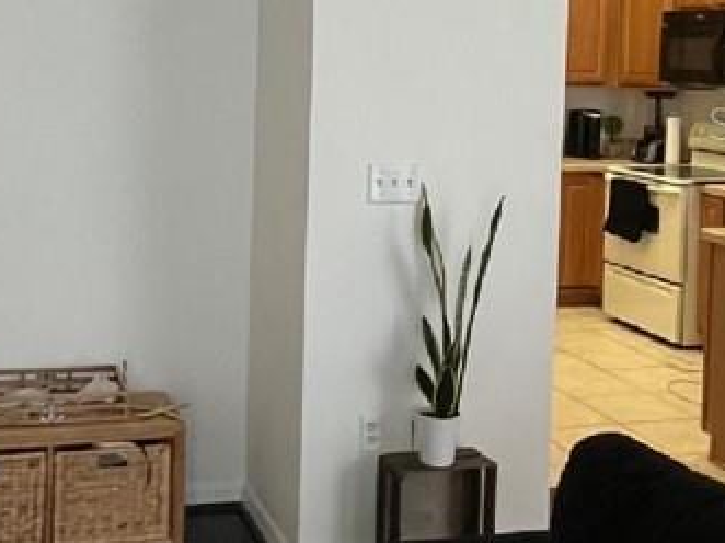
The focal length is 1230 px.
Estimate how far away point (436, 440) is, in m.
3.252
